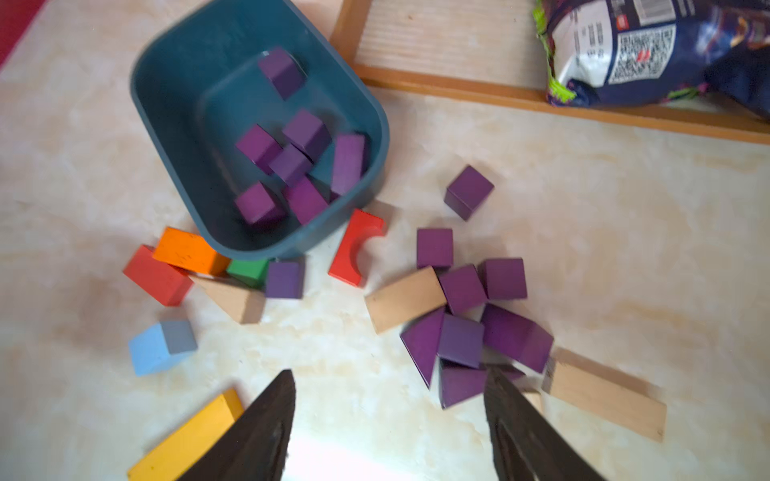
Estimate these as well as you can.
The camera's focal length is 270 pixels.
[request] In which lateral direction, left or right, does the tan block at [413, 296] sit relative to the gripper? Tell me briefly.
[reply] My answer: right.
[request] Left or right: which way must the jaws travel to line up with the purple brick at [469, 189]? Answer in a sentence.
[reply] I'd say right.
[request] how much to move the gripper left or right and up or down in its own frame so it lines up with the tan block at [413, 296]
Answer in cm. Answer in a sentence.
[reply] Go 2.0 cm right and 4.9 cm down.
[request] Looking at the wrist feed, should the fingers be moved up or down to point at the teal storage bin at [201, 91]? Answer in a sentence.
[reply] Move up in the image.
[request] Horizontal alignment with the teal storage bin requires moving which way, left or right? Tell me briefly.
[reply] Going by the photo, left.
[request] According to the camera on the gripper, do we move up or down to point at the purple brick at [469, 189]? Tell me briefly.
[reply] Up, as the camera sees it.
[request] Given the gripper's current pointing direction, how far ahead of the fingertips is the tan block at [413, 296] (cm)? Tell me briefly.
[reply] 10.7 cm forward.
